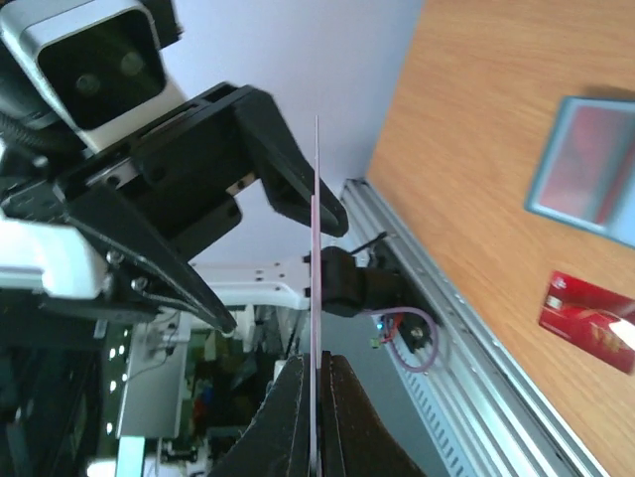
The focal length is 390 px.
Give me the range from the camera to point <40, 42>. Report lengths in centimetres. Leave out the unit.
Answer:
12.4
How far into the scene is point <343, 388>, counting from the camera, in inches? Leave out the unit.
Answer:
2.9
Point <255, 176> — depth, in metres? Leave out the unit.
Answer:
0.234
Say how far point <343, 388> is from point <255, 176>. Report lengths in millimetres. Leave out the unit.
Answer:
178
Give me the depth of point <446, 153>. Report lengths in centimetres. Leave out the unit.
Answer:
51.6
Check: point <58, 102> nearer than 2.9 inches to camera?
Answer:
No.
